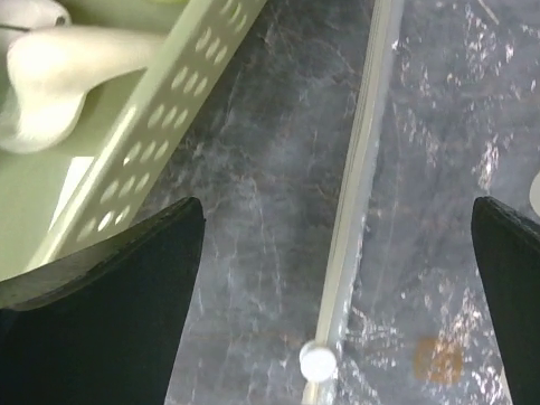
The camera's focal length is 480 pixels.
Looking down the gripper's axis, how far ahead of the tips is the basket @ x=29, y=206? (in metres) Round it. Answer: About 0.03 m along the axis.
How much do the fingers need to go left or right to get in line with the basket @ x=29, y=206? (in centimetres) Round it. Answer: About 13 cm to the left.
